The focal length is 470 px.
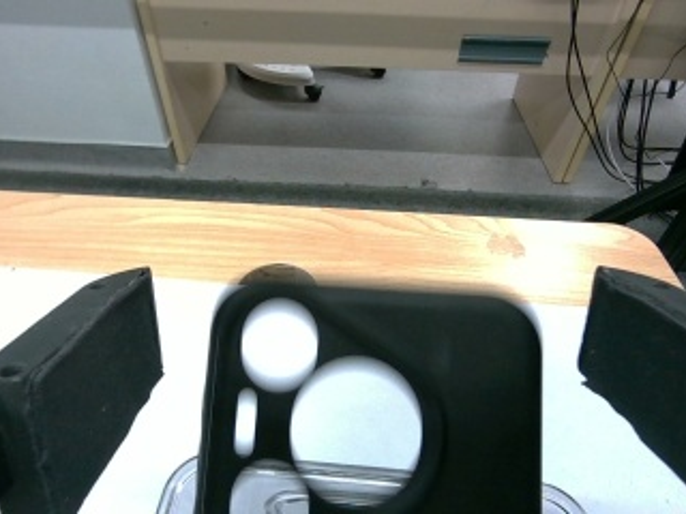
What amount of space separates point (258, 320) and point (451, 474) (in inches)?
2.17

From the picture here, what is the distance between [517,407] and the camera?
0.340 feet

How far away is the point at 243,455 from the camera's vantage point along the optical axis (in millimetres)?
103

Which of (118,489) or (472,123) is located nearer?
(118,489)

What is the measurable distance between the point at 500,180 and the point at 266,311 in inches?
57.31

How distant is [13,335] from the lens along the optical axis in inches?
8.87

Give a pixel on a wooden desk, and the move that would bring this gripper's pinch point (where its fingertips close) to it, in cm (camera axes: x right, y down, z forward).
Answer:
[359, 41], offset (3.5, -55.6, 106.7)

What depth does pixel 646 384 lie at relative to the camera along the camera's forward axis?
7.9 cm

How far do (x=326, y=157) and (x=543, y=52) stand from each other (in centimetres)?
67.8

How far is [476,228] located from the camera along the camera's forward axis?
0.321 meters

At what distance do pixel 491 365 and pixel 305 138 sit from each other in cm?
156.3

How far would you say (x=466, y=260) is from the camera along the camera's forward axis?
0.296m

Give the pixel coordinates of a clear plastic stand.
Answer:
(187,482)

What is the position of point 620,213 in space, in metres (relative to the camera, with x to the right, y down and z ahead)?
(0.645, -0.102, 1.098)

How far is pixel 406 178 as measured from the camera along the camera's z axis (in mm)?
1444

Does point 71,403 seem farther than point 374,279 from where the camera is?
No

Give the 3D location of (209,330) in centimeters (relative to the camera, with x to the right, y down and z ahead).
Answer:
(-6.7, 3.7, 23.1)

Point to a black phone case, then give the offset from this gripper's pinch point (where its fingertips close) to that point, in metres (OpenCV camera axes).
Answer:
[487,407], offset (0.027, 0.025, -0.008)

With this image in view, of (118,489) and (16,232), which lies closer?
(118,489)

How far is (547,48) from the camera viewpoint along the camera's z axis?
1.157m
